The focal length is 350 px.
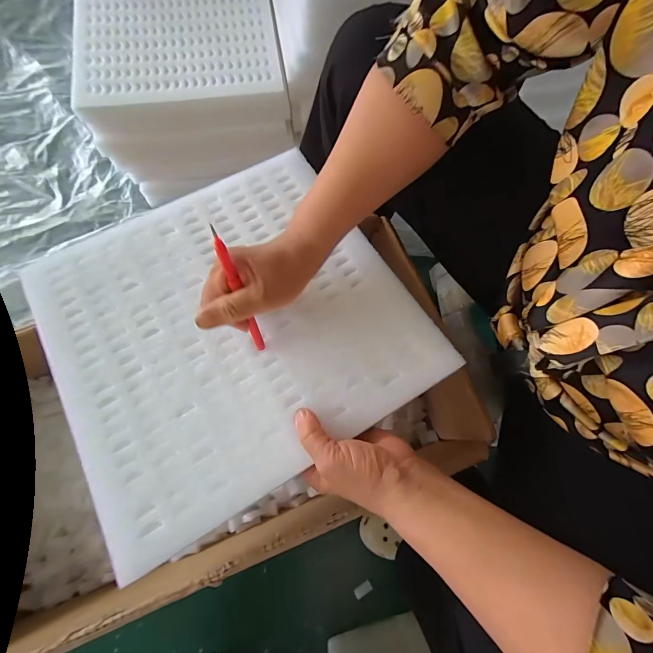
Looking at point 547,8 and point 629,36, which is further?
point 547,8

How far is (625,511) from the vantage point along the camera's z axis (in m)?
0.405

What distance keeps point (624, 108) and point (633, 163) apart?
3.5 centimetres

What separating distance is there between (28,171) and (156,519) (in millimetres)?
930

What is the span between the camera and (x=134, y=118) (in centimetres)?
58.2

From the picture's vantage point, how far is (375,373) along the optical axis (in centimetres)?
33.1

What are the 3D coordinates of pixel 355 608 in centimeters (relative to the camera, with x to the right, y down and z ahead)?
(5.1, 49.4, 60.7)

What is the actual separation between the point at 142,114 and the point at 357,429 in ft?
2.020

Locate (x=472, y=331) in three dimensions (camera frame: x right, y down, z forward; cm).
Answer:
(24.3, 0.9, 57.7)

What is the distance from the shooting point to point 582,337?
217 millimetres

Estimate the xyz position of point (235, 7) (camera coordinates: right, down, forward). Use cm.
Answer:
(-16.6, -58.1, 63.3)

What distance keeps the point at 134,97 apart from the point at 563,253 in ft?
2.148

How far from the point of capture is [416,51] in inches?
10.00

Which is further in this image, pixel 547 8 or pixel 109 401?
pixel 109 401

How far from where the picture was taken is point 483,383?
0.556 m

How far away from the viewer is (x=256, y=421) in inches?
12.52

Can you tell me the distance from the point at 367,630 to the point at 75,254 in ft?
2.319

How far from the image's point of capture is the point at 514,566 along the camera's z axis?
239 millimetres

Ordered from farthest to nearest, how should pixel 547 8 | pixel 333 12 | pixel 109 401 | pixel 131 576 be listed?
1. pixel 333 12
2. pixel 109 401
3. pixel 131 576
4. pixel 547 8

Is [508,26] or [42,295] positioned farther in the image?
[42,295]

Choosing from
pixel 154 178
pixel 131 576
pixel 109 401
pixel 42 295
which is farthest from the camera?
pixel 154 178

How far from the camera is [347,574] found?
2.120ft

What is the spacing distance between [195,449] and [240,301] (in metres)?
0.139
